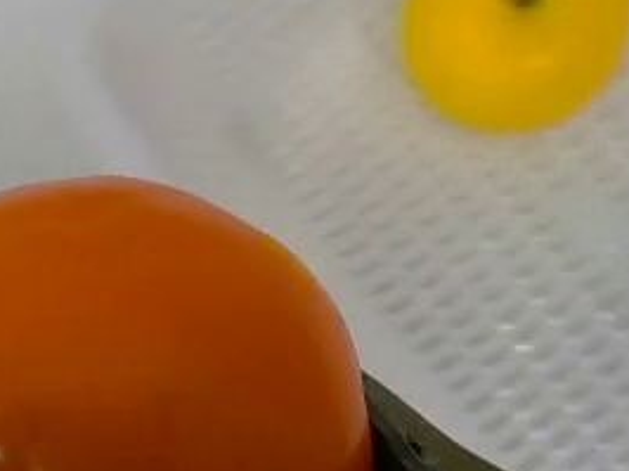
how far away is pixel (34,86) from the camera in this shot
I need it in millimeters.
395
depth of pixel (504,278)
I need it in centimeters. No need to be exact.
37
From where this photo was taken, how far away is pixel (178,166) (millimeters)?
387
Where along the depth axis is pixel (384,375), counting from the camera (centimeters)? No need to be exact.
37
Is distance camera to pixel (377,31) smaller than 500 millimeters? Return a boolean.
true
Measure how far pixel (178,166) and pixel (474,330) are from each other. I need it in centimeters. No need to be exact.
14
